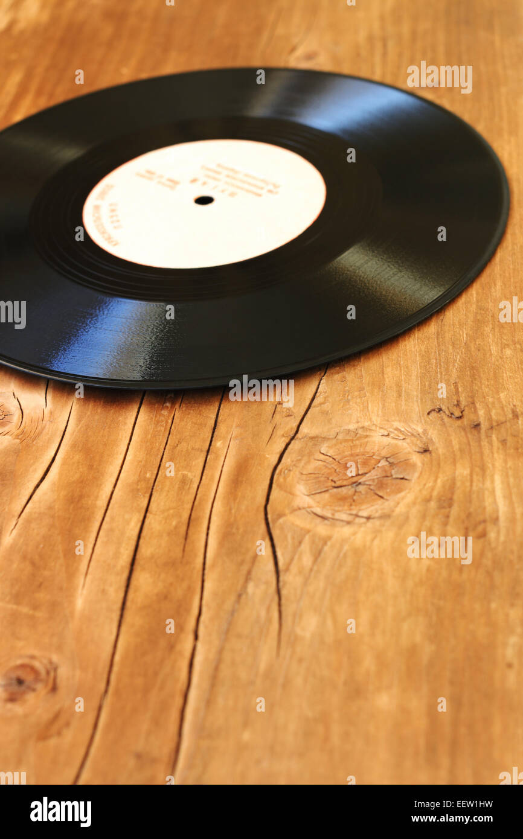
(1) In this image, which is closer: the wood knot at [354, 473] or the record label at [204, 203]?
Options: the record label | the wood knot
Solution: the wood knot
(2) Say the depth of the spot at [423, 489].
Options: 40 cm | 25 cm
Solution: 40 cm
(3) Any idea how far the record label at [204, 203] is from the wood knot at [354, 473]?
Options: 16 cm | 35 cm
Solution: 16 cm
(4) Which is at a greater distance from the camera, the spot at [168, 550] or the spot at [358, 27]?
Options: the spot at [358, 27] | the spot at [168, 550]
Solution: the spot at [358, 27]
